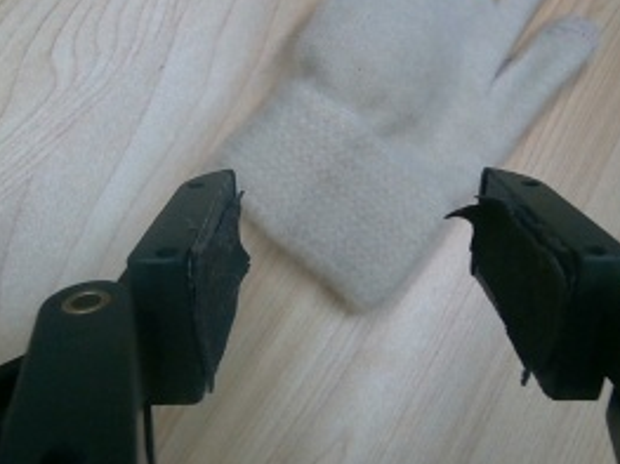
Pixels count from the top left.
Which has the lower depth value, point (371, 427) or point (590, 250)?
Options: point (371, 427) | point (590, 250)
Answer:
point (590, 250)
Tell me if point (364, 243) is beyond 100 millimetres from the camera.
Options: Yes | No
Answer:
Yes
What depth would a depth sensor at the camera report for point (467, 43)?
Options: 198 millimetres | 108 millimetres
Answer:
198 millimetres
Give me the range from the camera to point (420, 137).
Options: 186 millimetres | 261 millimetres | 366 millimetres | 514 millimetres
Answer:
186 millimetres
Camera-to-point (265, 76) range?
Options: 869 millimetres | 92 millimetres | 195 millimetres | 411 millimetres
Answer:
195 millimetres
